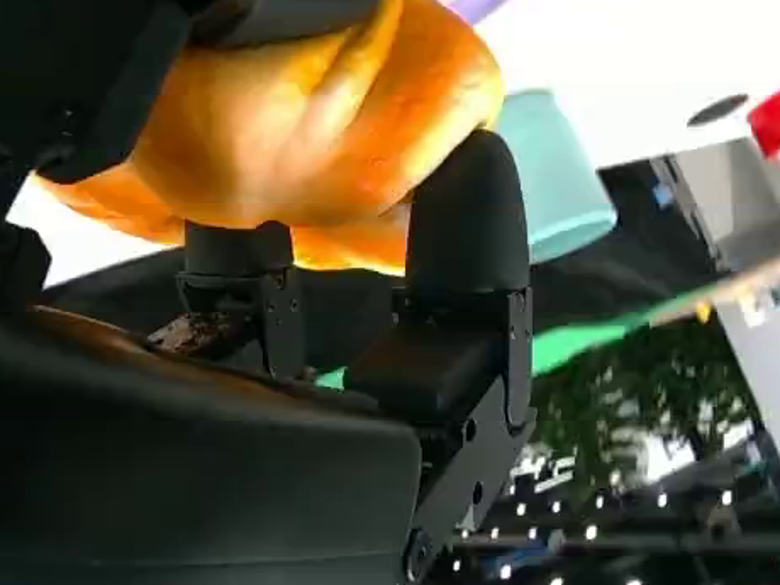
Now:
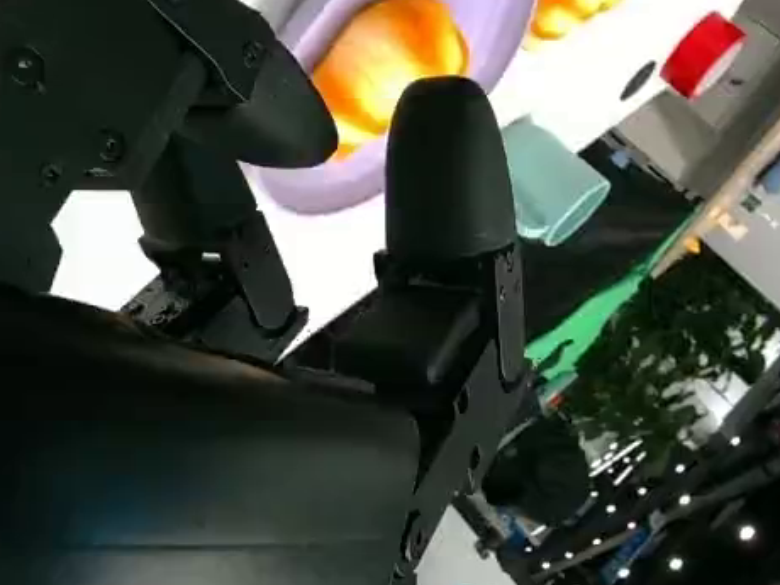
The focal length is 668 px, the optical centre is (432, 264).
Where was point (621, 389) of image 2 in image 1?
[574, 412]
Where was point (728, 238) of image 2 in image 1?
[742, 319]
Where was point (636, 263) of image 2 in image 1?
[630, 311]
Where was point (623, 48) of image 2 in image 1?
[714, 58]
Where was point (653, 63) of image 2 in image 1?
[744, 98]
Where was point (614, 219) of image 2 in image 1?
[623, 256]
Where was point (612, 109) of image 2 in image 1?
[672, 132]
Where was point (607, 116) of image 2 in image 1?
[662, 138]
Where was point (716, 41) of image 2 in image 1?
out of view
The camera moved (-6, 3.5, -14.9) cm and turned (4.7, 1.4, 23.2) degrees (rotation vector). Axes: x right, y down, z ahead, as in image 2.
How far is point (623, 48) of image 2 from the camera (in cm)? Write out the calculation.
In image 1: (714, 58)
Lens distortion: small
Without the rotation = (714, 58) rotated by (-4.7, -1.4, -23.2) degrees = (599, 30)
Shift in x = 599 - 623 = -24 px
Pixels from centre = 599 - 432 = 167 px
Depth = (focal length · move right - pixels from centre · move ahead) / shift = (668 · (-6) - 167 · (-14.9)) / (-24) = (-4008 - (-2488.3)) / (-24) = -1519.7 / (-24) = 63.3 cm
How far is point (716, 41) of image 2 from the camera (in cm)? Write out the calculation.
In image 1: out of view, so can't triangulate
Depth by eye ≈ 72.5 cm
